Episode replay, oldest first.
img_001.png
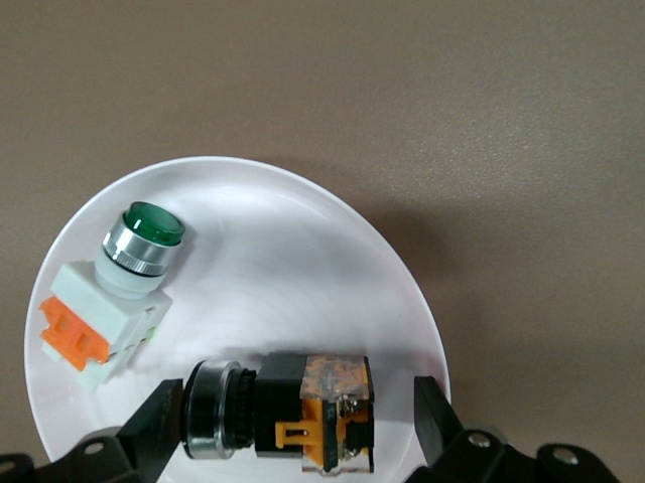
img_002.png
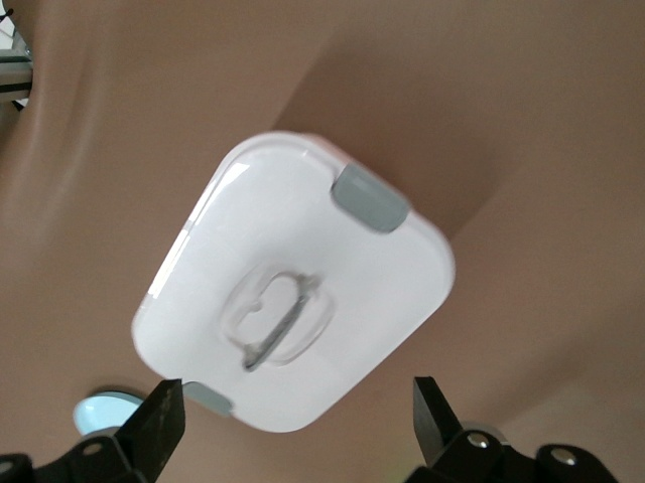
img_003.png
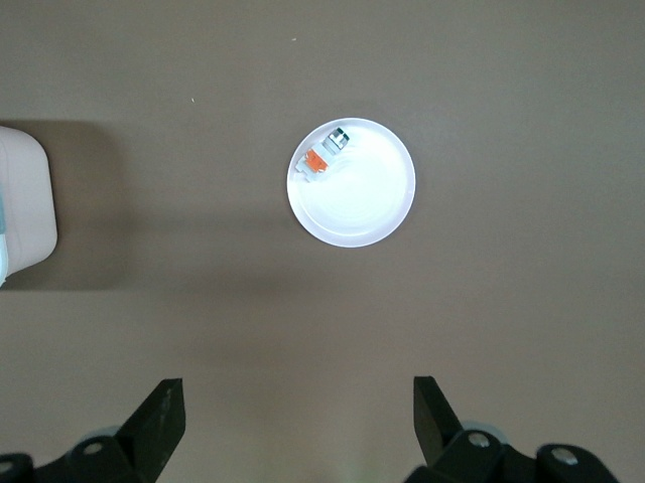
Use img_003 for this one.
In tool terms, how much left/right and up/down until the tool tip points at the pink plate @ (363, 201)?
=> 7.2 cm to the right, then 7.2 cm up
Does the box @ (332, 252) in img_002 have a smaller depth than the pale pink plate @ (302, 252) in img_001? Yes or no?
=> no
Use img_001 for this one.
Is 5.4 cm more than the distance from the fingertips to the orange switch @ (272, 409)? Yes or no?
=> yes
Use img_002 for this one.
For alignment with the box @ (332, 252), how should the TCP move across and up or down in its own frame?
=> 1.9 cm to the right, then 3.0 cm up
